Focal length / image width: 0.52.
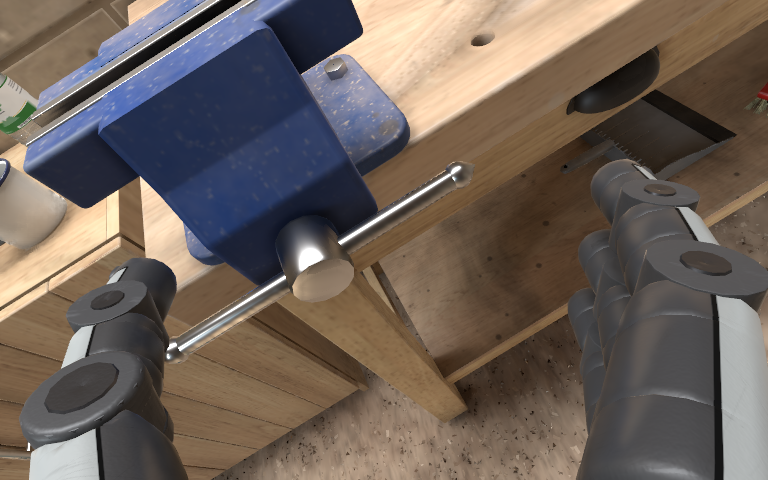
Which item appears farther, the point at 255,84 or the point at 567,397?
the point at 567,397

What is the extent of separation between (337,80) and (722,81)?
1.061 metres

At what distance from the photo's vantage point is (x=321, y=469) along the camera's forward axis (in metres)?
1.042

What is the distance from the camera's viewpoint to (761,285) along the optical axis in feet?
0.209

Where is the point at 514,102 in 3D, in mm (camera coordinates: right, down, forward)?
(91, -96, 285)

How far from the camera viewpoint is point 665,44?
0.394 metres

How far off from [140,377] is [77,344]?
25 mm

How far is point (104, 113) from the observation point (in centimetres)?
15.5

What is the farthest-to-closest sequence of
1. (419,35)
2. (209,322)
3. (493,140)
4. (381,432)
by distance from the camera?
(381,432) → (419,35) → (493,140) → (209,322)

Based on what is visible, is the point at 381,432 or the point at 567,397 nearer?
the point at 567,397

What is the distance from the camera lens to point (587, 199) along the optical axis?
2.975 ft

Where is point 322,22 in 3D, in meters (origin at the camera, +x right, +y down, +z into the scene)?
(-0.024, -0.086, 0.162)

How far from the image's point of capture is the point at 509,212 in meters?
0.957

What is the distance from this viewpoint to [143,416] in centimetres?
8.4

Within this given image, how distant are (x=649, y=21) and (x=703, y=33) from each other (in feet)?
0.612

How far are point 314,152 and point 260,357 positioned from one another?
2.145 feet

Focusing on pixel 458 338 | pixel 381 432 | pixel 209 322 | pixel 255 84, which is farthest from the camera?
pixel 381 432

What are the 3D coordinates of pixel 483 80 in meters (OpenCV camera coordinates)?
(0.068, -0.109, 0.279)

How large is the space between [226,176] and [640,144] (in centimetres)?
101.6

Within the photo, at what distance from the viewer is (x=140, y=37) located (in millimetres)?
185

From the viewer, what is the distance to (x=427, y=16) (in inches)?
13.53

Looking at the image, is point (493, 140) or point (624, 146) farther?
point (624, 146)

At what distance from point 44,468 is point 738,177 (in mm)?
1085
